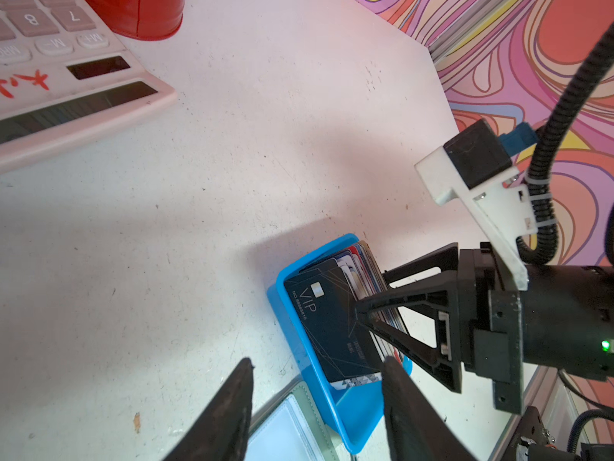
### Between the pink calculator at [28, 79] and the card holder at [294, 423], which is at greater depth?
card holder

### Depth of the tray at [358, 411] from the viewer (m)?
0.213

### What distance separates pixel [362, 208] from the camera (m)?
0.318

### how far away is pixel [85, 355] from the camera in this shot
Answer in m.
0.150

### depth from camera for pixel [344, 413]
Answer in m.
0.207

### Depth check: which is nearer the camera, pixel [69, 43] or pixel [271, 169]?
pixel [69, 43]

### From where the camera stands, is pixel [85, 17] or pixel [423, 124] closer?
pixel [85, 17]

